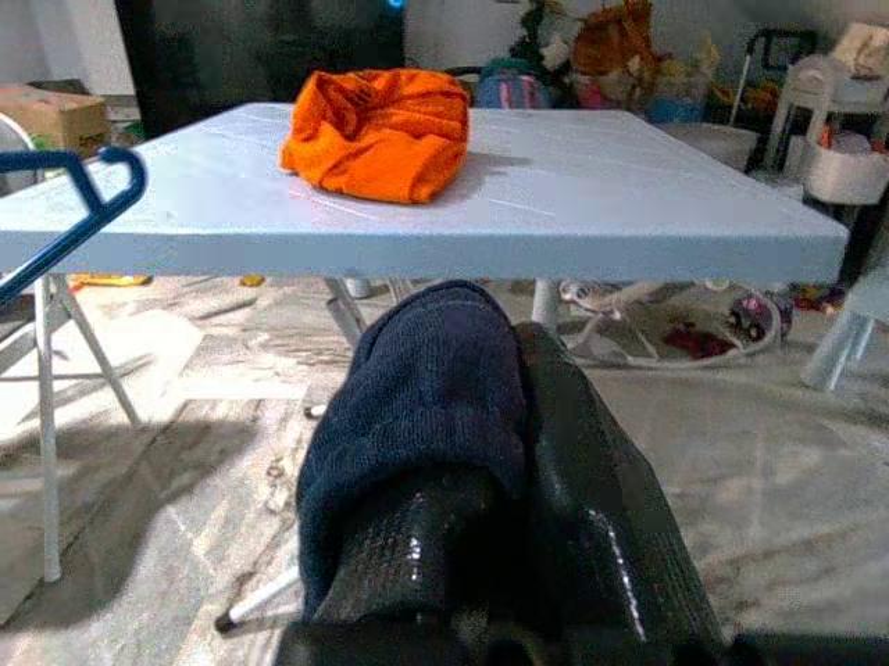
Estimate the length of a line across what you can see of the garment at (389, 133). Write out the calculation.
True size ≈ 18.1 cm
Opposite edges: (293, 120), (466, 144)
Apparent size = √((466 - 293)² + (144 - 120)²) = 175 px
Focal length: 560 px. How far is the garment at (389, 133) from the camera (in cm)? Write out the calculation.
Depth = focal length · true size / apparent size = 560 · 18.1 / 175 = 57.9 cm
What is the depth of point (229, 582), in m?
0.990
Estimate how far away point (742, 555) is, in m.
1.048
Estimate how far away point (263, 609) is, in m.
0.943
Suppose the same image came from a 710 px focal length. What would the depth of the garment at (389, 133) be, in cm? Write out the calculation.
Depth = focal length · true size / apparent size = 710 · 18.1 / 175 = 73.4 cm
